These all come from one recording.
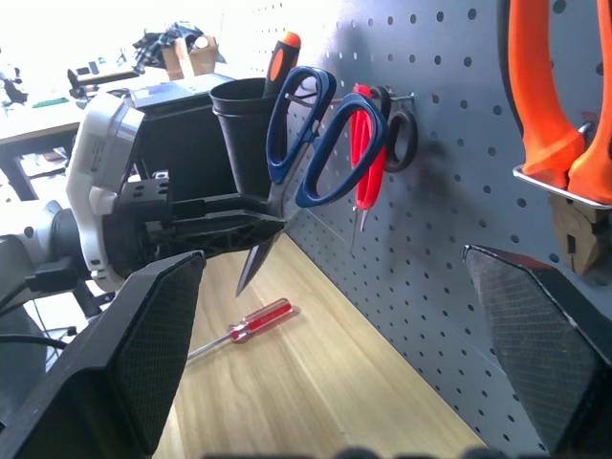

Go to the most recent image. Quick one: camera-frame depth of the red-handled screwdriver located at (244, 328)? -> about 452 millimeters
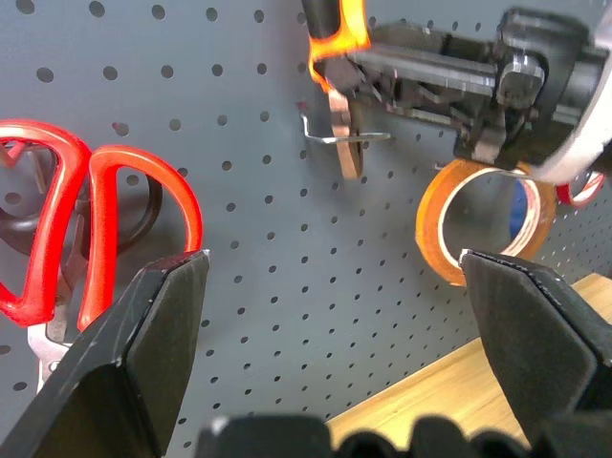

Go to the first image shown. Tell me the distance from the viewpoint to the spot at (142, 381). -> about 69 millimeters
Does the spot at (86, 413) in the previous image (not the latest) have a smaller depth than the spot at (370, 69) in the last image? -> yes
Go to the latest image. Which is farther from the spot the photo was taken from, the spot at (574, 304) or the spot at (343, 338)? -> the spot at (343, 338)
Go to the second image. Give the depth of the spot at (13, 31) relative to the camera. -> about 156 millimeters
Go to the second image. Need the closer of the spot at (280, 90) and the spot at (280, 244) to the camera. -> the spot at (280, 90)
